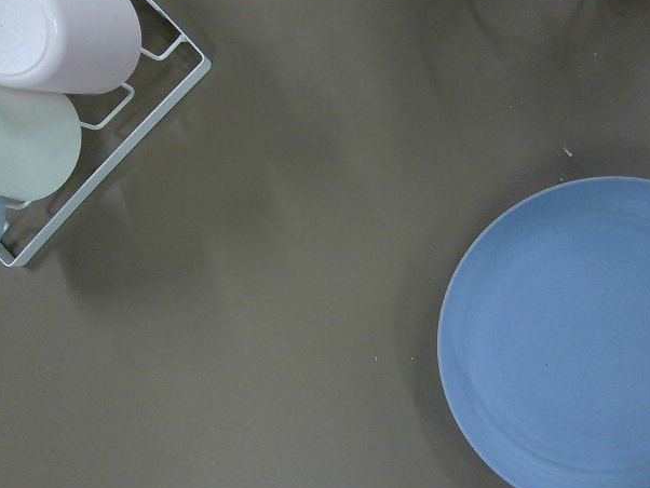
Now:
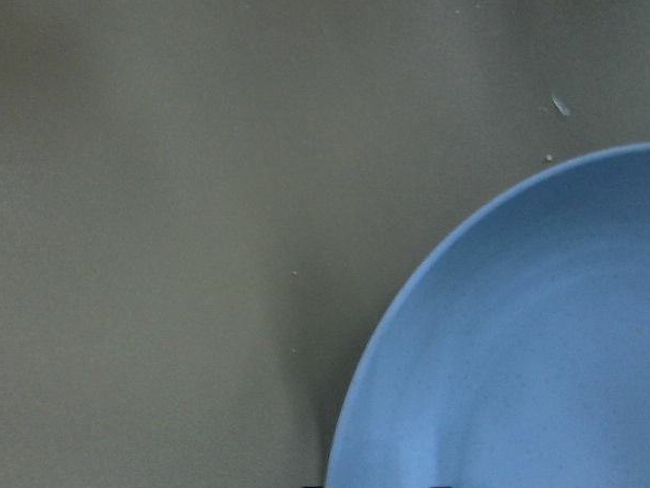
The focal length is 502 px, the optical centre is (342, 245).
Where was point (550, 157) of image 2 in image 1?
[561, 178]
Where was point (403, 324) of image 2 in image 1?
[484, 265]
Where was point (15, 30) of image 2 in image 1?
[301, 139]
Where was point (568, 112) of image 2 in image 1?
[572, 155]
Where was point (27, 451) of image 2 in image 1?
[323, 323]
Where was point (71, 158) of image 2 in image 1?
[330, 196]
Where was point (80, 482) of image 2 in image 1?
[345, 335]
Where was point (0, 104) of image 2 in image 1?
[298, 174]
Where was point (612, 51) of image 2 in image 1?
[598, 118]
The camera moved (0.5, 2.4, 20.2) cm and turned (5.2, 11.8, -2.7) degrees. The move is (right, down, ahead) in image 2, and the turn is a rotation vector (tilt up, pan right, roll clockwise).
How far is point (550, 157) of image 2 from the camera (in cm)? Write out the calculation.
Match in image 1: (561, 178)
Lens distortion: small
With the camera's turn undone = (561, 178) rotated by (-5.2, -11.8, 2.7) degrees = (447, 234)
Parallax in x = 447 - 550 = -103 px
Pixels from centre = 447 - 342 = 105 px
Depth = (focal length * move right - pixels from centre * move ahead) / parallax = (502 * 0.5 - 105 * 20.2) / (-103) = (251 - 2121) / (-103) = -1870 / (-103) = 18.2 cm
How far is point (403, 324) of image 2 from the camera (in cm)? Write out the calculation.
Match in image 1: (484, 265)
Lens distortion: small
With the camera's turn undone = (484, 265) rotated by (-5.2, -11.8, 2.7) degrees = (376, 314)
Parallax in x = 376 - 403 = -27 px
Pixels from centre = 376 - 342 = 34 px
Depth = (focal length * move right - pixels from centre * move ahead) / parallax = (502 * 0.5 - 34 * 20.2) / (-27) = (251 - 686.8) / (-27) = -435.8 / (-27) = 16.1 cm
